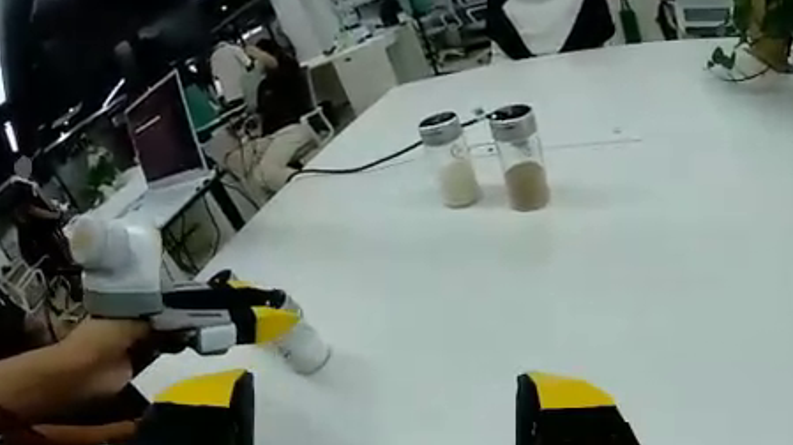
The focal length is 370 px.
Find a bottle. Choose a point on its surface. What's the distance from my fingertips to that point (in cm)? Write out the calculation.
Where the fingertips would meet: at (414, 359), depth ≈ 12.8 cm
Bottle: at (442, 131), depth ≈ 45.4 cm
Ahead = object depth - fingertip depth = 45.4 - 12.8 = 32.6 cm
Right of the fingertips ≈ 6.2 cm
Down from the fingertips ≈ -15.2 cm
Straight-line distance = √(ahead² + right² + down²) = √(32.6² + 6.2² + (-15.2)²) = 36.5 cm
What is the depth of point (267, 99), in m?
2.321
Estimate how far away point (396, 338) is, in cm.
35.8
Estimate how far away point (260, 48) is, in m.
2.274
